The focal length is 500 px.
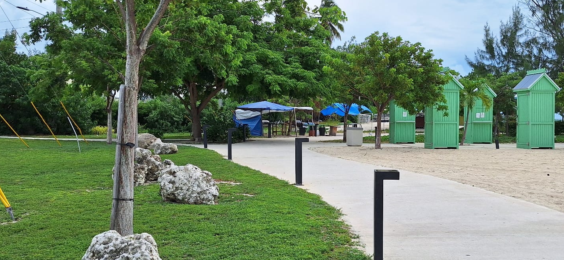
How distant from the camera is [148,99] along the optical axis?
42007 millimetres

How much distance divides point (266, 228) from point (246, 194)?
2.71 meters

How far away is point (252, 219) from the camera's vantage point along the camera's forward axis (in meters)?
6.32

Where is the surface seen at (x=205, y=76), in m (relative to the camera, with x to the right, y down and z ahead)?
(-3.66, -2.58, 24.55)

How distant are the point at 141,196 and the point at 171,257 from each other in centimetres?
366

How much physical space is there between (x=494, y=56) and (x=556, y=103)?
17606mm

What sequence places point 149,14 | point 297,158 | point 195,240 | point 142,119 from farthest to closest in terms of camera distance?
point 142,119 → point 297,158 → point 149,14 → point 195,240

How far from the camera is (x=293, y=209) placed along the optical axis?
7027 mm

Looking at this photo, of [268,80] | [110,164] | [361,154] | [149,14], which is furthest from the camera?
[268,80]

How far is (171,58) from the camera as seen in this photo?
1904 centimetres

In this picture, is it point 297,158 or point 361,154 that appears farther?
point 361,154

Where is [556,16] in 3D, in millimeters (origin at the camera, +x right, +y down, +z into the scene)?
(20712, -8621, 36704)

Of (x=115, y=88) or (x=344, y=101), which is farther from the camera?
(x=344, y=101)

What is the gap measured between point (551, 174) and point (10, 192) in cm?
1137

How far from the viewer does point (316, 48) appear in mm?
24696

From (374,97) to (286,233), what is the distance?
15284 mm

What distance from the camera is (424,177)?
10861 mm

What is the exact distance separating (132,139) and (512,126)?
34.6 meters

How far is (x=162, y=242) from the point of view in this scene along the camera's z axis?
5.37 metres

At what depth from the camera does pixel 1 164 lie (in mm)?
13398

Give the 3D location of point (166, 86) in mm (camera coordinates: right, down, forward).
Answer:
(-5244, -2010, 23566)

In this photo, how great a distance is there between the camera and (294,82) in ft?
71.8

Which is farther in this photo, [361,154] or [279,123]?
[279,123]
